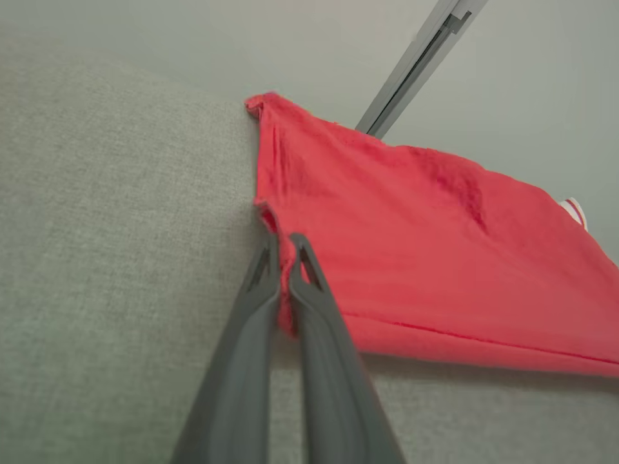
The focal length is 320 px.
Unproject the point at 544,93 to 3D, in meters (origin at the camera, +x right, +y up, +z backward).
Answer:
(0.439, 0.259, -0.587)

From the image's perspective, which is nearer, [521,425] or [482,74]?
[521,425]

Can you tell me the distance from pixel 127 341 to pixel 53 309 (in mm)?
30

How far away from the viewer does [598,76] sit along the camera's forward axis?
562 millimetres

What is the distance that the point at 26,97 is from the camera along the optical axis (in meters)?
0.169

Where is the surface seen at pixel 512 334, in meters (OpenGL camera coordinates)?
(0.120, -0.061, -0.192)

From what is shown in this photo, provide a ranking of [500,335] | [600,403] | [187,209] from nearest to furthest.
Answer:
1. [187,209]
2. [500,335]
3. [600,403]

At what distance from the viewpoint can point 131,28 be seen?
1.539 ft

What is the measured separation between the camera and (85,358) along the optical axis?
103mm

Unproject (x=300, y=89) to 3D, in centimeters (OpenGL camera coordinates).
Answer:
(-1.6, 25.8, -56.2)

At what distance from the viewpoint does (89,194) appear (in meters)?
0.144

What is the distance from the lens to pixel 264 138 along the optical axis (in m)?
0.235

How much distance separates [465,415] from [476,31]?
22.79 inches

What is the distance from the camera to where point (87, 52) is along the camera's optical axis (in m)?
0.238

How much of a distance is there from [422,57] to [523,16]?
159mm

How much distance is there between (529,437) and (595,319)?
0.133 metres

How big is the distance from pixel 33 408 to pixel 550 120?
2.717ft

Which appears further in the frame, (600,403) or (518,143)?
(518,143)

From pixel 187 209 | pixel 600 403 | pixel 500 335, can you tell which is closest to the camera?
pixel 187 209

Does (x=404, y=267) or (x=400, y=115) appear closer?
(x=404, y=267)

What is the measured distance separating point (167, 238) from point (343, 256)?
0.092 meters

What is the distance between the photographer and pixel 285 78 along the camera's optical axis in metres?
0.545

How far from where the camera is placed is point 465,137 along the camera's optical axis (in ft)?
2.144
